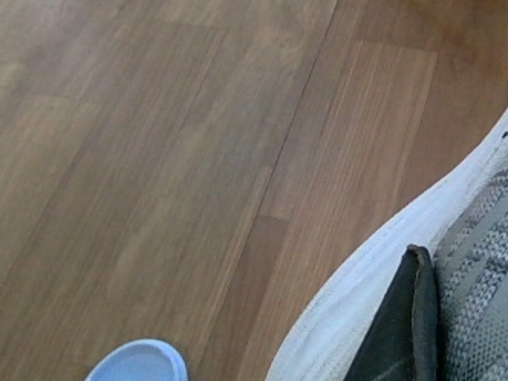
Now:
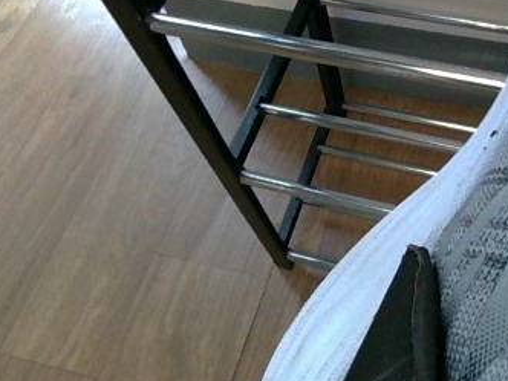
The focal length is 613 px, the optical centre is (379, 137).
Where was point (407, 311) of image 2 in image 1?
on the gripper
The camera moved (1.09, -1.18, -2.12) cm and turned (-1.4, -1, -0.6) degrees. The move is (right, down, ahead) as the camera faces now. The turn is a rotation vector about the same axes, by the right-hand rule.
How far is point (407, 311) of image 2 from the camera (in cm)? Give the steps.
In image 1: it moves with the camera, so can't triangulate
Depth ≈ 7.9 cm
